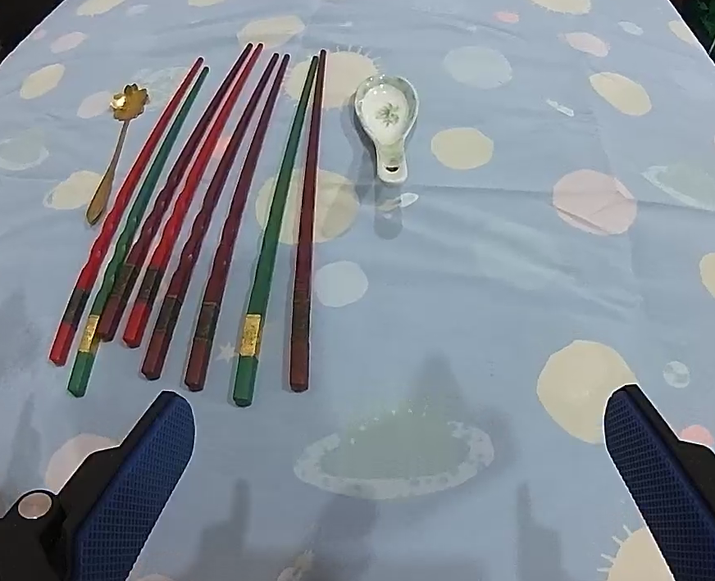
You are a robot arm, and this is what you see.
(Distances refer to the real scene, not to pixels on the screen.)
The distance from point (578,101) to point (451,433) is 23.2 centimeters.
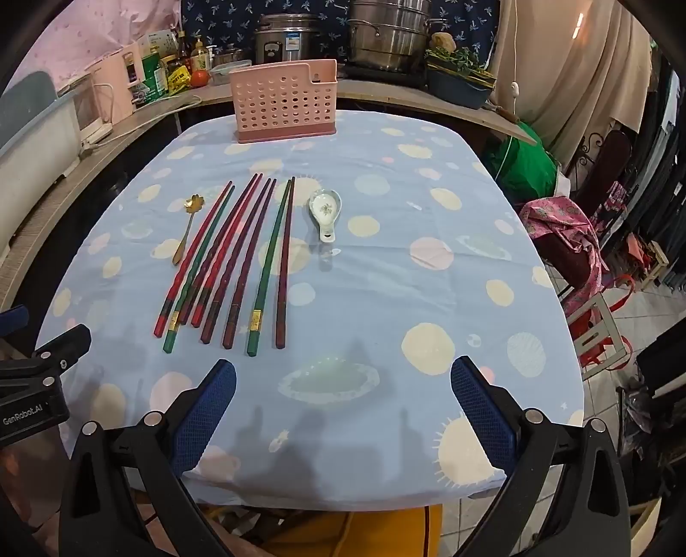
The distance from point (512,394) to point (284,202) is 32.0 centimeters.
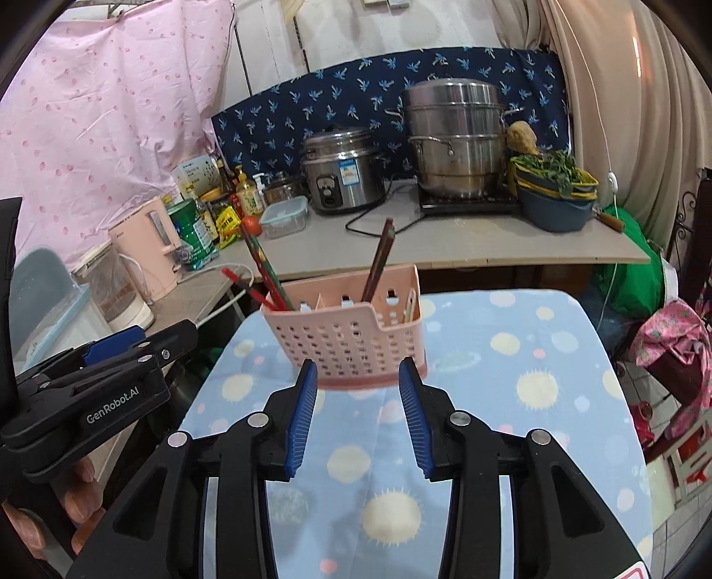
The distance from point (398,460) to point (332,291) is 22.6 centimeters.
